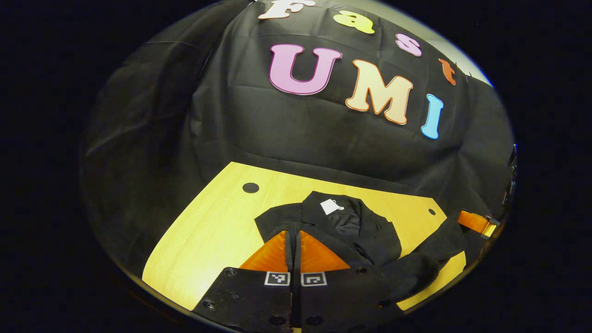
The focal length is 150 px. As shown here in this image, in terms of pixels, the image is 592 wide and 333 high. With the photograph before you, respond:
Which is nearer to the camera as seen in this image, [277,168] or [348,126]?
[348,126]

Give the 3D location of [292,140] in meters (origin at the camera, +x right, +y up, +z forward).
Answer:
(-0.017, 0.144, 0.670)

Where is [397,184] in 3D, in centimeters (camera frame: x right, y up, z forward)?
(60.5, -10.9, 71.6)

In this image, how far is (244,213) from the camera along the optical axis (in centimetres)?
34.3

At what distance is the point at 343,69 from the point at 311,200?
0.604 meters

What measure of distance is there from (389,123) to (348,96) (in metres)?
0.243

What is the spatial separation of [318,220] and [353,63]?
0.693 metres

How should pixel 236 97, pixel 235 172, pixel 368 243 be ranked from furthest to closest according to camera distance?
1. pixel 236 97
2. pixel 235 172
3. pixel 368 243

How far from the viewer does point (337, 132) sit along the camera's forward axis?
0.621m

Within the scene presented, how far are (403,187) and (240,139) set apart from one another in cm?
99.6

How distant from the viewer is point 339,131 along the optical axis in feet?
2.026

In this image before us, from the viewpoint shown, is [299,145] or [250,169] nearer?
[250,169]

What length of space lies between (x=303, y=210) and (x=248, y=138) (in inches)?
19.65

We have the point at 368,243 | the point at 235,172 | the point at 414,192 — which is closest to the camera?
the point at 368,243

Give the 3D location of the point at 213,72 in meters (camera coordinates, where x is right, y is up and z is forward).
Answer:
(-0.404, 0.537, 0.486)

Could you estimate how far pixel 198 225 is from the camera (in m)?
0.264

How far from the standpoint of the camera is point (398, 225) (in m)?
0.371

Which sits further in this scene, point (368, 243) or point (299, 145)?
point (299, 145)

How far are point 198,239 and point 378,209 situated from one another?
549 millimetres

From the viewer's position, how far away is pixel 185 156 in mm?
585

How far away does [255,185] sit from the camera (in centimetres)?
46.0

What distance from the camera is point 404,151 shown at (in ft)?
1.984

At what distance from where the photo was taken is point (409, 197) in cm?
53.6
